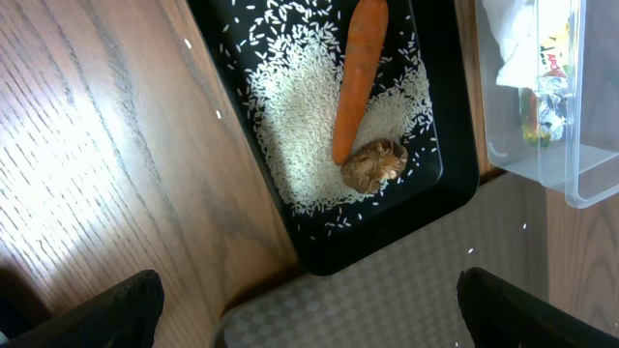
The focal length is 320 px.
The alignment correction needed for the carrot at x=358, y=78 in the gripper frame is 3.7 cm to the right and 3.2 cm up.
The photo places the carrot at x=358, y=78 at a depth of 24.7 cm.
